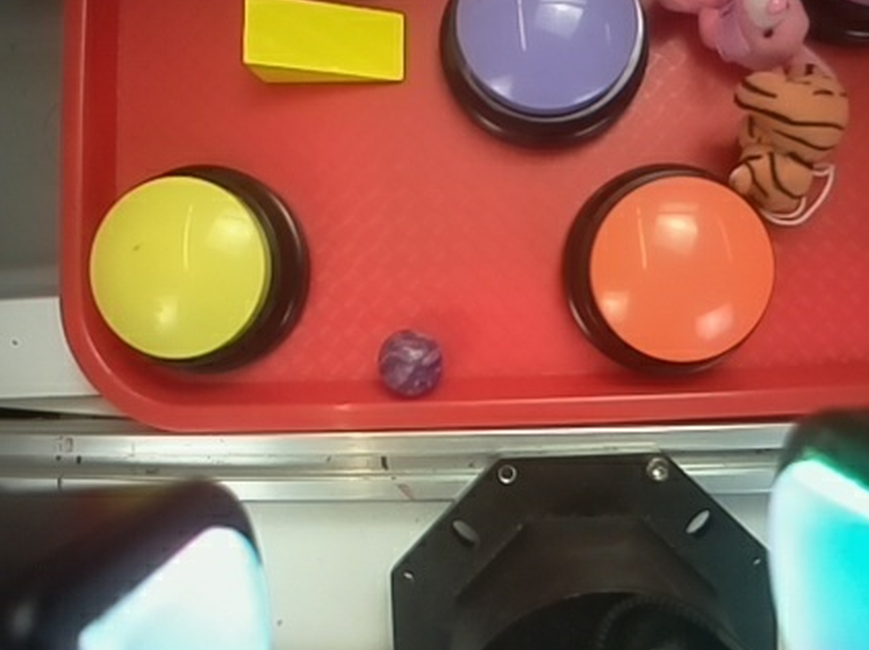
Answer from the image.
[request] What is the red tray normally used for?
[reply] It is used for holding and carrying things.
[request] How wide do my fingers need to spread to hold the marbled purple ball @ (410, 363)? Roughly is fine. Say it as you would aloud.
[reply] Twenty-four millimetres.
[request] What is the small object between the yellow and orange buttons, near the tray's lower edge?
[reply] Ball
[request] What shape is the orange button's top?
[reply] Round and slightly domed
[request] How far back from the lens is the yellow button @ (184, 264)? Roughly is fine. Say it as you would aloud.
[reply] Two hundred forty-seven millimetres.
